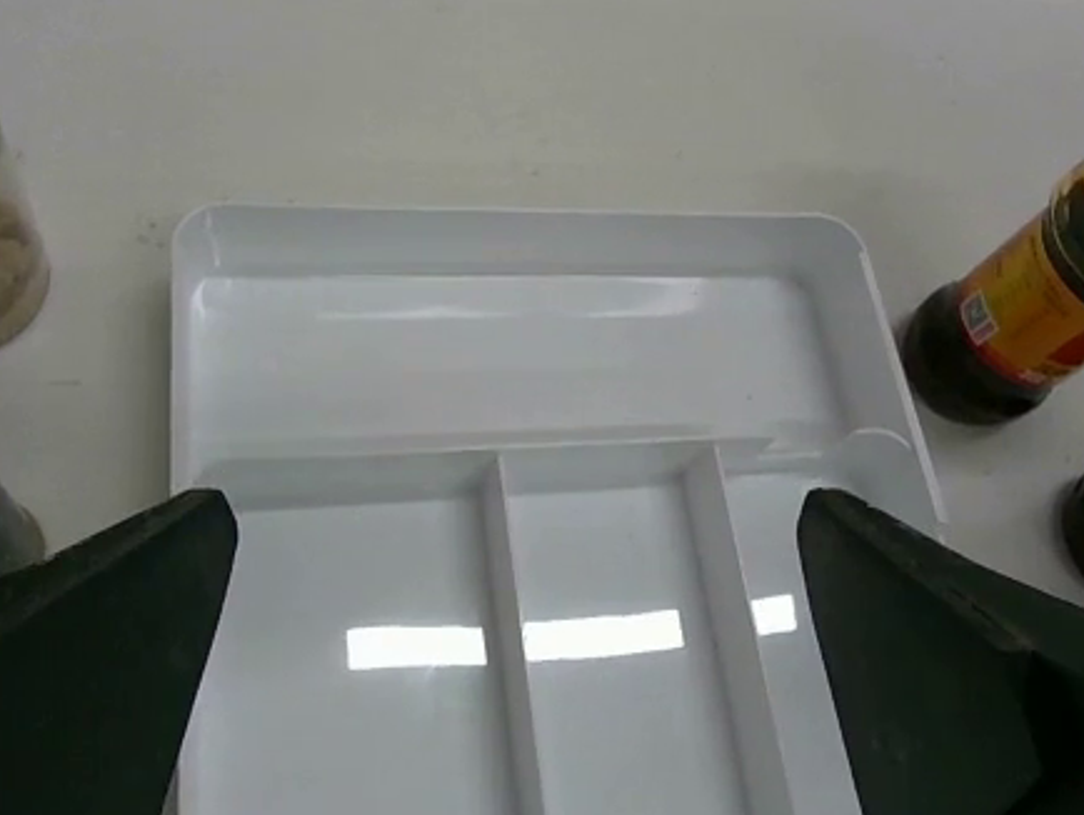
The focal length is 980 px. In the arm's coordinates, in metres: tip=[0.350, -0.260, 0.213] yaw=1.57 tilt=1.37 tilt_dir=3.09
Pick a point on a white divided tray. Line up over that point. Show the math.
White divided tray: pixel (515, 741)
Spot straight below the gripper: (370, 724)
Gap right in the picture ≈ 0.047 m
Gap up in the picture ≈ -0.004 m
Picture right, in the arm's axes = (cos(yaw), sin(yaw)) = (cos(1.57), sin(1.57)) = (0.001, 1.000)
Picture up, in the arm's axes = (-sin(yaw), cos(yaw)) = (-1.000, 0.001)
Move = gap right × picture right + gap up × picture up = 0.047 × (0.001, 1.000) + (-0.004) × (-1.000, 0.001) = (0.004, 0.047) m
Target = tip + move = (0.350, -0.260) + (0.004, 0.047) = (0.354, -0.213) m
Distance to move = √(0.004² + 0.047²) = 0.047 m
Already lined up (within 0.02 m)? 0.047 ≥ 0.02, so no
